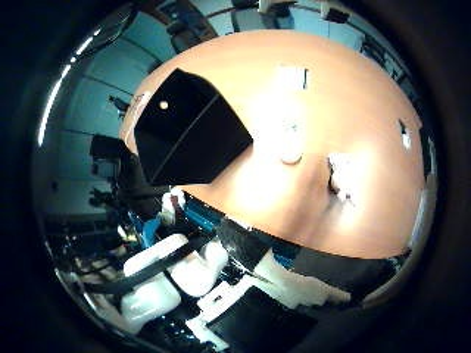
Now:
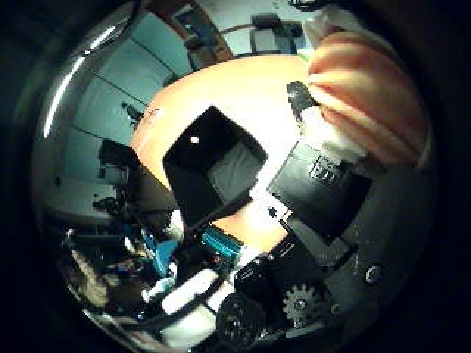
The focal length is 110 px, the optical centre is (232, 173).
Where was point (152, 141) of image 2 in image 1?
hidden
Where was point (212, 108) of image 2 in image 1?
[177, 70]
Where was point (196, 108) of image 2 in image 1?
hidden
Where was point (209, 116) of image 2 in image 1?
[175, 80]
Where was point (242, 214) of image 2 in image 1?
[219, 181]
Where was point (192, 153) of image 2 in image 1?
[163, 121]
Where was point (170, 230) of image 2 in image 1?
[161, 214]
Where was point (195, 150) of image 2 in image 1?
[166, 117]
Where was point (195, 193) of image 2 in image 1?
[164, 158]
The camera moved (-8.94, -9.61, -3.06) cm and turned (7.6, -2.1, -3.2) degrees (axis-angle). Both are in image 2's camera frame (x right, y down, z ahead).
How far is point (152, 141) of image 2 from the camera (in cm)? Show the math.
Same point in image 1: hidden, so can't triangulate
Depth by eye ≈ 106.5 cm
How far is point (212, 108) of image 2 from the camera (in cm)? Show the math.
Same point in image 1: (177, 70)
Lens distortion: too large to triangulate
Depth by eye ≈ 33.4 cm
